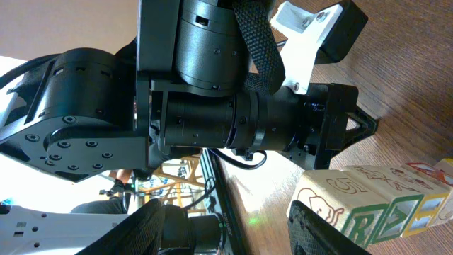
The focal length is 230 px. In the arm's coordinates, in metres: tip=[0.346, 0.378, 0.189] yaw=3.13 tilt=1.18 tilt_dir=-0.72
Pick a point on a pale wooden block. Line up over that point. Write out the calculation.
Pale wooden block: at (338, 198)
Where the gripper would land: (435, 196)
Gap right in the image ≈ 0.018 m (as if seen from straight overhead; perspective puts the point's pixel left of the landing spot)
Gap up in the image ≈ 0.005 m
Image right, in the arm's axes = (cos(yaw), sin(yaw)) = (cos(3.13), sin(3.13)) = (-1.000, 0.012)
Image up, in the arm's axes = (-sin(yaw), cos(yaw)) = (-0.012, -1.000)
Move = gap right * image right + gap up * image up = 0.018 * (-1.000, 0.012) + 0.005 * (-0.012, -1.000) = (-0.018, -0.005) m
Goal = tip + move = (0.346, 0.378) + (-0.018, -0.005) = (0.328, 0.373) m
Distance to move = sqrt((-0.018)^2 + (-0.005)^2) = 0.019 m
Lined up to begin with (within 0.02 m)? 0.019 < 0.02, so yes
